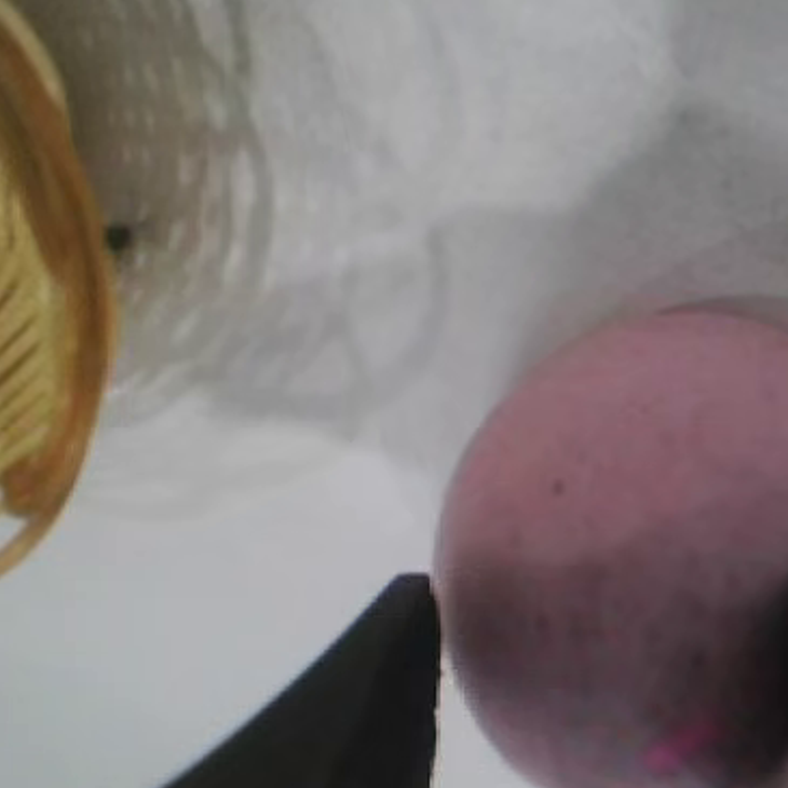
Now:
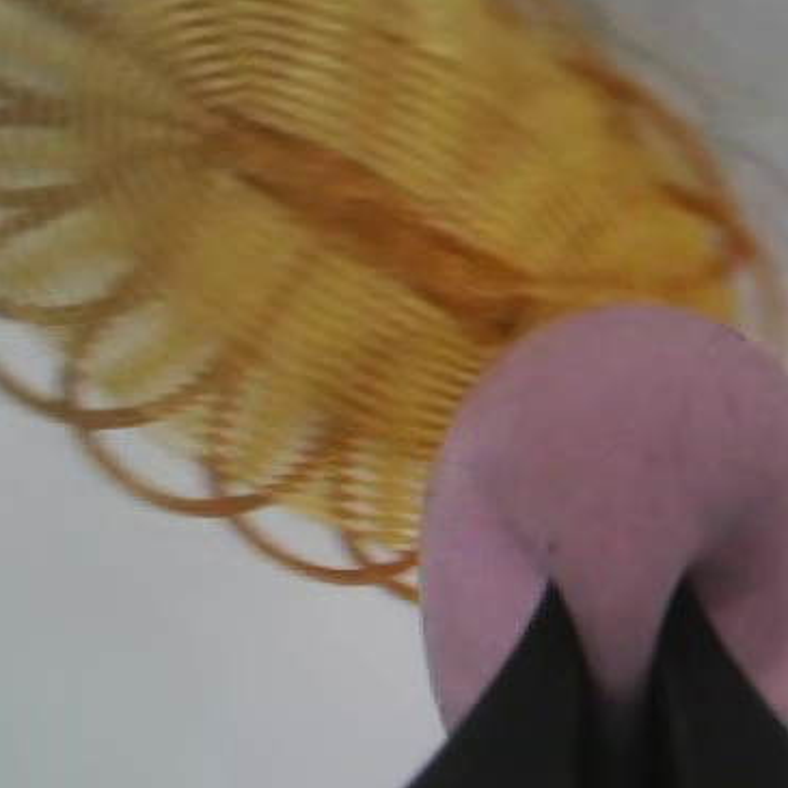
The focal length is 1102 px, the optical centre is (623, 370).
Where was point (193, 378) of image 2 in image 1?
out of view
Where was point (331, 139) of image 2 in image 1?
out of view
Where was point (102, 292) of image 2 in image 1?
out of view
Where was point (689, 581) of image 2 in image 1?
moved
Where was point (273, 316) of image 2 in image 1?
out of view
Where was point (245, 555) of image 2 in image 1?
out of view
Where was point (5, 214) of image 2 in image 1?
out of view
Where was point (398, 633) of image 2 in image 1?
out of view
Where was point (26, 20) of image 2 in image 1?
out of view
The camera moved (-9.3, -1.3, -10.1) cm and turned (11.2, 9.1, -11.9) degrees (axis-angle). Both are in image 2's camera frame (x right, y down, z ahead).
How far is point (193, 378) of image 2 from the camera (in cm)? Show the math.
In image 1: out of view, so can't triangulate
Estimated depth ≈ 23.2 cm
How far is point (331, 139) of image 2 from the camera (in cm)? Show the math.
In image 1: out of view, so can't triangulate
Estimated depth ≈ 22.5 cm
